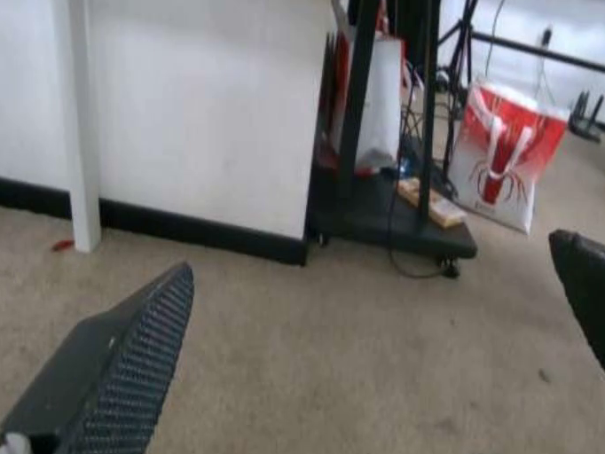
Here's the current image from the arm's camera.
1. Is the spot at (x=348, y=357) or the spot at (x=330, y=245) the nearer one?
The spot at (x=348, y=357).
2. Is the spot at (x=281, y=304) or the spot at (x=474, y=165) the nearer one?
The spot at (x=281, y=304).
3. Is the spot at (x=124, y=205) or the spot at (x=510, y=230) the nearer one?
The spot at (x=124, y=205).
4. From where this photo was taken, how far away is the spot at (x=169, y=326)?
Approx. 101 millimetres.
